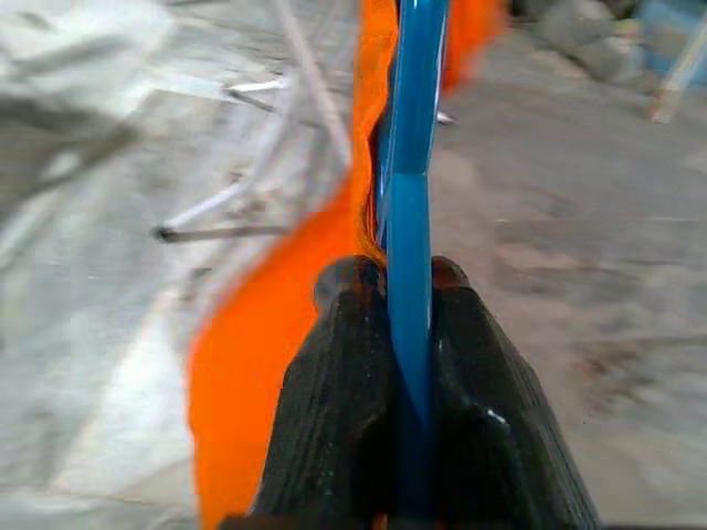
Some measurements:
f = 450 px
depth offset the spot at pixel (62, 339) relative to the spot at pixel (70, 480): 0.124 m
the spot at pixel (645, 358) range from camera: 0.869 m
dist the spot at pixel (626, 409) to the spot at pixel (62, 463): 0.944 m
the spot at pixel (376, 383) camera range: 0.059 m
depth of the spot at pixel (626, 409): 0.821 m
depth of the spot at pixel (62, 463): 0.664 m
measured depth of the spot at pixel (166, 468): 0.673 m
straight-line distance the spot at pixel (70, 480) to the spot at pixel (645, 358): 1.010 m
